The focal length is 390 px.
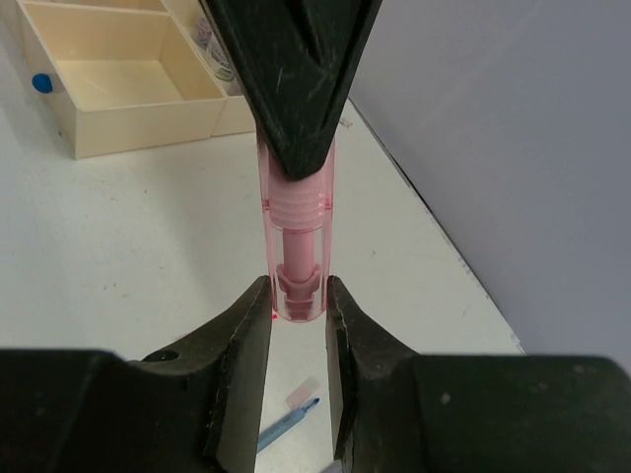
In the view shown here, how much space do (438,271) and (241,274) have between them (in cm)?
32.7

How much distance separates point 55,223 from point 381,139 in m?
0.569

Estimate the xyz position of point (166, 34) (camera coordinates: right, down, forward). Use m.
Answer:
(-0.197, -0.274, 0.504)

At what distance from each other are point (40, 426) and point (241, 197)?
1.545 feet

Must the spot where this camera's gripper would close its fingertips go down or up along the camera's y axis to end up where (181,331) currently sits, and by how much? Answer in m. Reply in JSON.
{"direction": "down", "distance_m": 0.069}

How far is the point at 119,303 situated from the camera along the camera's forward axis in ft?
1.169

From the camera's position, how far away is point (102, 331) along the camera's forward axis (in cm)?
33.7

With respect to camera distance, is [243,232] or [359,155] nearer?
[243,232]

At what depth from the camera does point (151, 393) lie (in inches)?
1.81

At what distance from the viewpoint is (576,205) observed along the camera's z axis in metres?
0.541

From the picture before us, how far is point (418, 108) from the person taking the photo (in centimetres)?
67.9

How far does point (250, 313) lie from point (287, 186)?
1.82 inches

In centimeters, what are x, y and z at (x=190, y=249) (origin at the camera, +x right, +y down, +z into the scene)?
(-13.6, 0.8, 41.9)

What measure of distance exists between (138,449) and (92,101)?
511mm

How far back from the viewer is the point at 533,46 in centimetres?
52.9

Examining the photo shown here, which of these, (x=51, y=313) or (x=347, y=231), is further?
(x=347, y=231)

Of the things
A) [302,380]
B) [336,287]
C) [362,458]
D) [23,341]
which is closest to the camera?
[362,458]

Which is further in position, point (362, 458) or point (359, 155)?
point (359, 155)

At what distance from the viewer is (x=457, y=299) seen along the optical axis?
598mm

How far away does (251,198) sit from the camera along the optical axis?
1.631ft

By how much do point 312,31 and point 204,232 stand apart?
363 mm

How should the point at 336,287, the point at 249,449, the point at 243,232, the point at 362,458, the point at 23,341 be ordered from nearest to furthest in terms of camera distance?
the point at 362,458 < the point at 249,449 < the point at 336,287 < the point at 23,341 < the point at 243,232

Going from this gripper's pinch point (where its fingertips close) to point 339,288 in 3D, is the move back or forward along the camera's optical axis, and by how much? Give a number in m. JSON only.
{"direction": "back", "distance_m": 0.021}

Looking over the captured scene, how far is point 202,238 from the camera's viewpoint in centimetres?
43.3

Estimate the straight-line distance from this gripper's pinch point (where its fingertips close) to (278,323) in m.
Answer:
0.289

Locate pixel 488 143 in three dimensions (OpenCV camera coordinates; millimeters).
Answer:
(273, -157, 608)

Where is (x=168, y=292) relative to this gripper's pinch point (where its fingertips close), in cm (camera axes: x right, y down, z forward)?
(-14.1, 3.3, 23.4)
